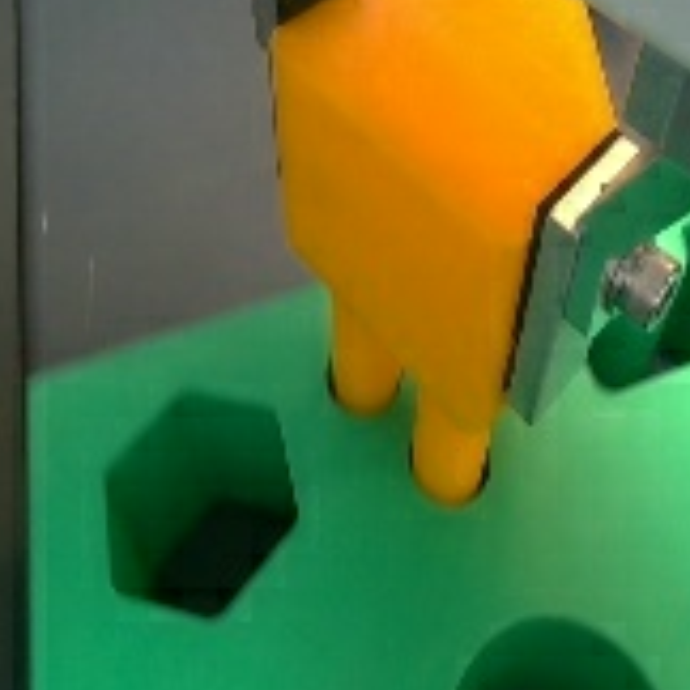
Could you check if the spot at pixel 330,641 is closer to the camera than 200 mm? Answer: Yes
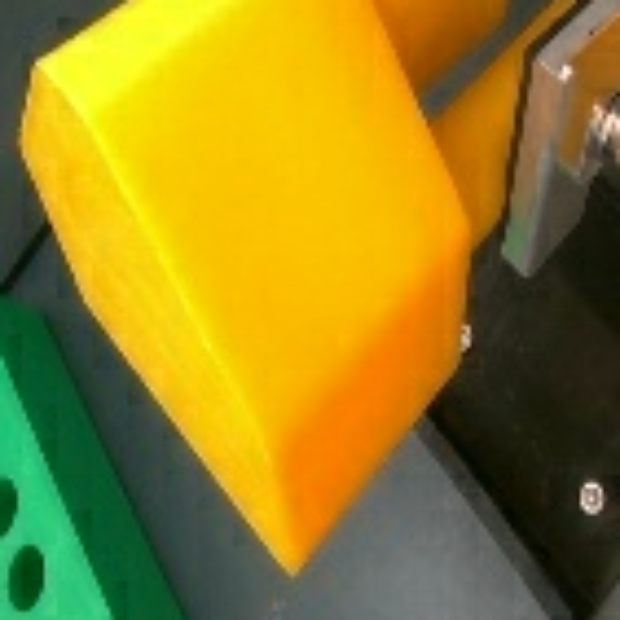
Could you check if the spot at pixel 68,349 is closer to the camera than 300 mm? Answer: No
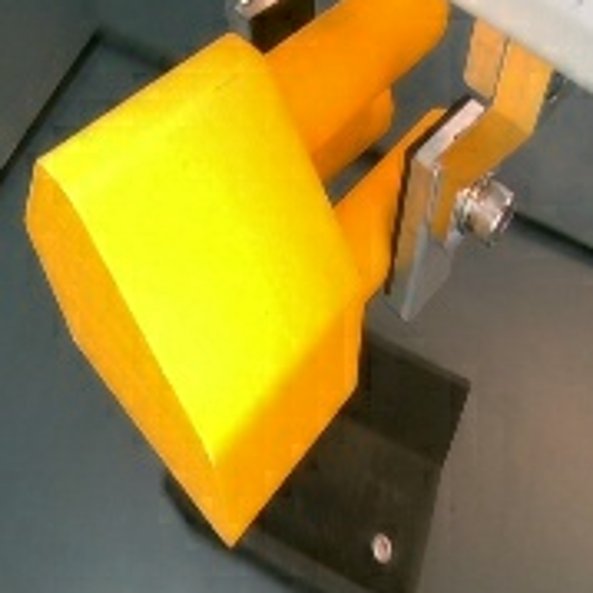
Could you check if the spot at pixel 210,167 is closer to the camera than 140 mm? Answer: Yes
